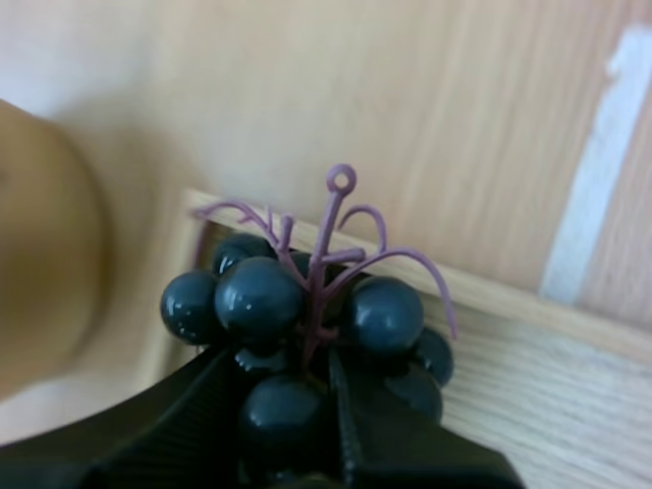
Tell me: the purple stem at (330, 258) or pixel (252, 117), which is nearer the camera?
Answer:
The purple stem at (330, 258).
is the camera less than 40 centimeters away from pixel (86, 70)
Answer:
Yes.
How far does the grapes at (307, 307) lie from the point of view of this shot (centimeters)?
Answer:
10.8 centimeters.
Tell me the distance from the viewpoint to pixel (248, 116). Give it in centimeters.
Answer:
15.8 centimeters.
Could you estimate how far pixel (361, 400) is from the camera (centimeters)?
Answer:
7.6 centimeters.
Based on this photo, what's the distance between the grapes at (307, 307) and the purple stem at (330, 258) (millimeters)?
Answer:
15 millimeters.
